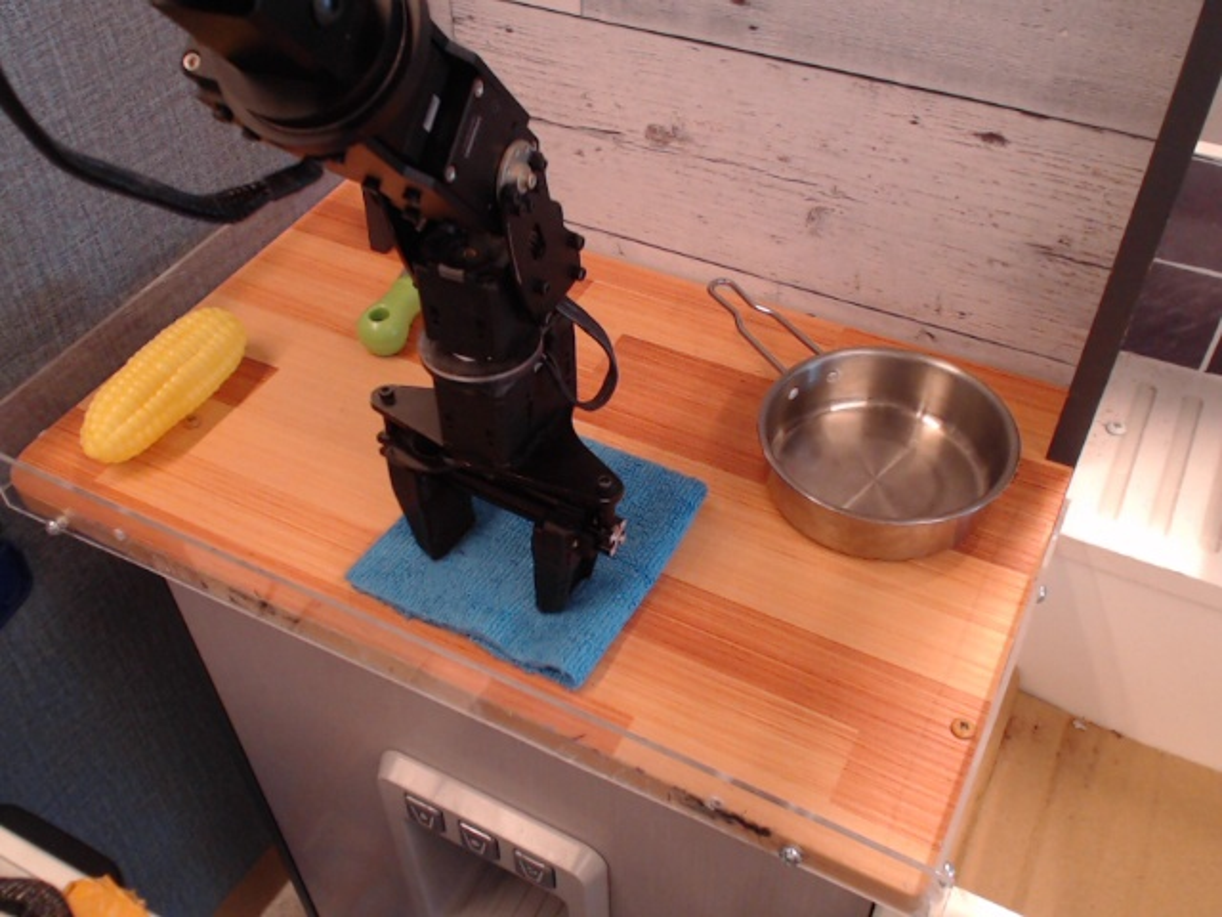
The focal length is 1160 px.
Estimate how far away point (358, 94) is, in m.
0.242
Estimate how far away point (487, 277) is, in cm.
33.7
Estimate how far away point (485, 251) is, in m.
0.347
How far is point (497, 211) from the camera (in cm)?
31.6
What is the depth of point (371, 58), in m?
0.239
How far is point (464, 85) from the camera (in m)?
0.289
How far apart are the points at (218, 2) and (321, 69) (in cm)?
2.5
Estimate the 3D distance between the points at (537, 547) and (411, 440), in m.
0.062
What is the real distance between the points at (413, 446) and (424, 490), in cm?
1.8
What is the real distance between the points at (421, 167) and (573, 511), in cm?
14.7
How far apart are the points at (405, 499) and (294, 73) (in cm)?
21.3
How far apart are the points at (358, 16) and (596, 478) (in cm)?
18.7
